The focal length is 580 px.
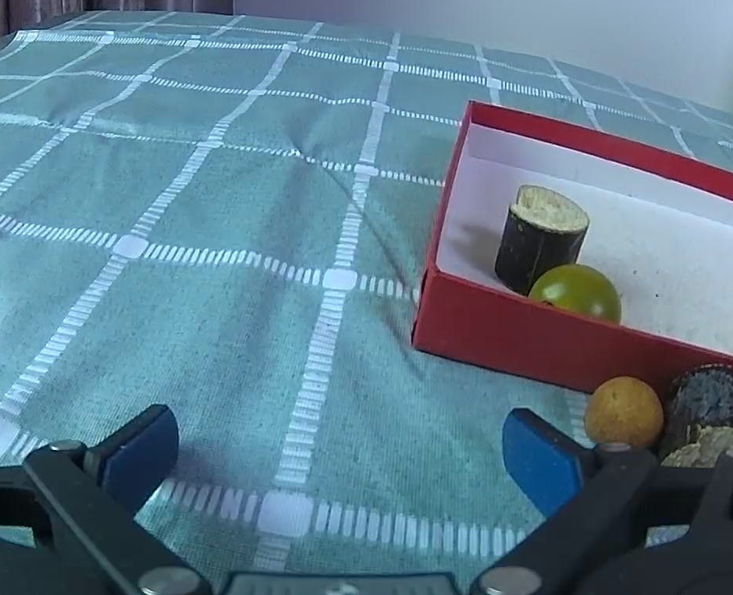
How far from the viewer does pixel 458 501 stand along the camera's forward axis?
154mm

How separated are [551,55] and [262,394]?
109.0 cm

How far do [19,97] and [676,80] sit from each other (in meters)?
1.11

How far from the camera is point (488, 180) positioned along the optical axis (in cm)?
31.3

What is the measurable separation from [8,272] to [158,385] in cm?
9.2

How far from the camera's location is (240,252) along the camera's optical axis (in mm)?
232

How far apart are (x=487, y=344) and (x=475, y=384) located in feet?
0.05

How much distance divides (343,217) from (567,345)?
4.88 inches

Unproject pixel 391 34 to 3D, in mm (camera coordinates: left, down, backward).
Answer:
(-30, -290, -599)

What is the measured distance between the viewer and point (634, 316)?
231 mm

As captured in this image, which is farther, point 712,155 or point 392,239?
point 712,155

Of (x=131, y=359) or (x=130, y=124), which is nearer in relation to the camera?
(x=131, y=359)

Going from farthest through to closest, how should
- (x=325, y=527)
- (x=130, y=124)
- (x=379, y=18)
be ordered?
(x=379, y=18) > (x=130, y=124) > (x=325, y=527)

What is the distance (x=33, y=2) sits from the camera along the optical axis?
2.241ft

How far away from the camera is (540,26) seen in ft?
3.37

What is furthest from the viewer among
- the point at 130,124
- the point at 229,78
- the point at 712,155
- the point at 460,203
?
the point at 712,155

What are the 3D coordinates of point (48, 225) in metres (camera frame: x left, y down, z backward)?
(0.141, -0.031, -0.230)

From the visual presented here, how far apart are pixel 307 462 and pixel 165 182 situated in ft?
0.57

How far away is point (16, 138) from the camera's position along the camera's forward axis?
29.5cm

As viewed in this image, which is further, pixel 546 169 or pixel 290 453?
pixel 546 169

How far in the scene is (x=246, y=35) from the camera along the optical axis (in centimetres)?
53.3

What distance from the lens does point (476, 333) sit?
0.623 feet

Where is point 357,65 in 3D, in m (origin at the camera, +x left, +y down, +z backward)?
(0.006, -0.197, -0.468)
